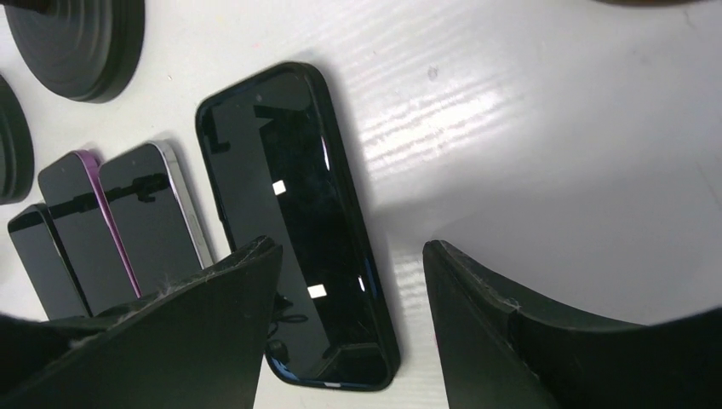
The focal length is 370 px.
Question: I want to know the distance between the gripper fingertips and the dark phone at pixel (31, 227).
Answer: Around 29.2 cm to the dark phone at pixel (31, 227).

